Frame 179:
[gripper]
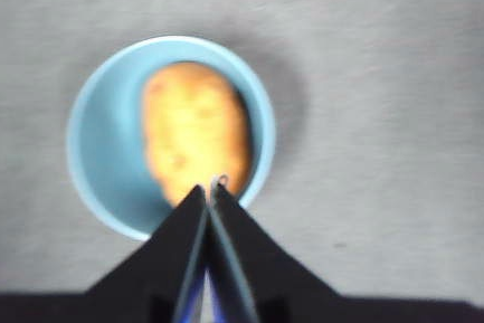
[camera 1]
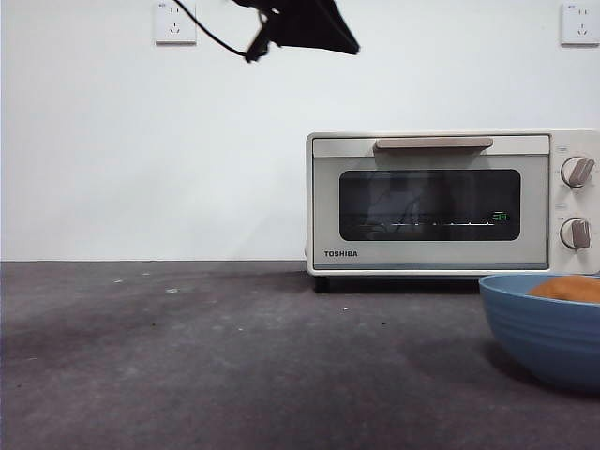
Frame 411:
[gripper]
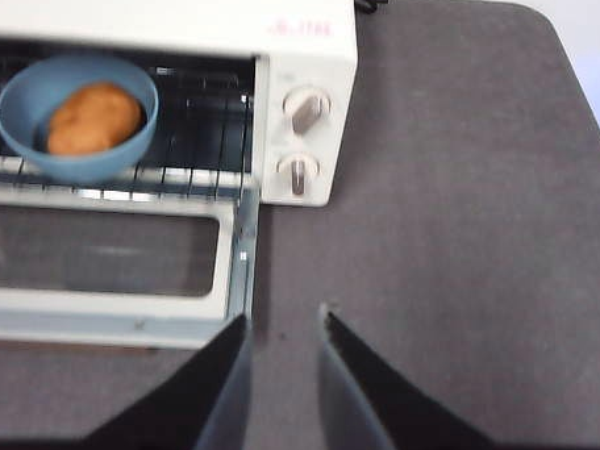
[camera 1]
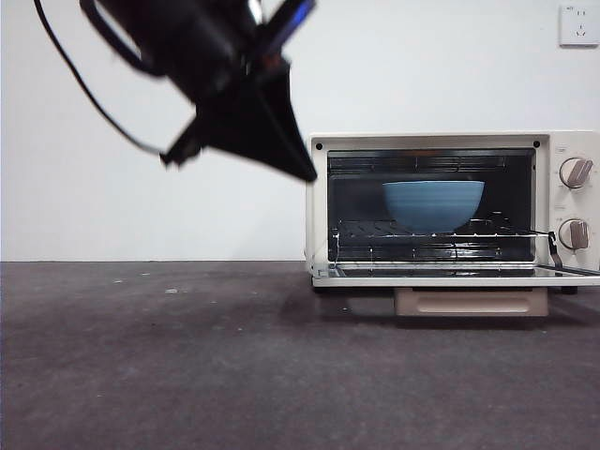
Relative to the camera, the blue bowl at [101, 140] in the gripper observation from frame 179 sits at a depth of 32 centimetres.
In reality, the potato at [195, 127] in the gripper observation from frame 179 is 6 centimetres wide.
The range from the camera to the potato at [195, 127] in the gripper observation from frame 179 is 29 centimetres.
